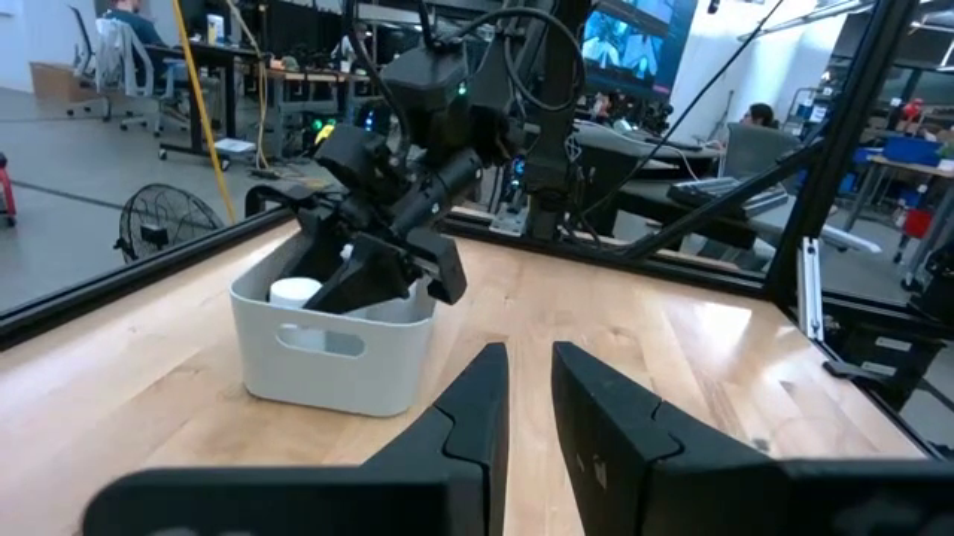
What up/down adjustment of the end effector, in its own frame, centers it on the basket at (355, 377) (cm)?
12.4 down
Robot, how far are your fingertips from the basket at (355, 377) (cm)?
24.5
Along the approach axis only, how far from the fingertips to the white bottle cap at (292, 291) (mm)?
224
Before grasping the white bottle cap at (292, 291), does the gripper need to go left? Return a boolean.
True
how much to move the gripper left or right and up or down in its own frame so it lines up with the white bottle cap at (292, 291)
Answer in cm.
14.6 left, 7.5 down
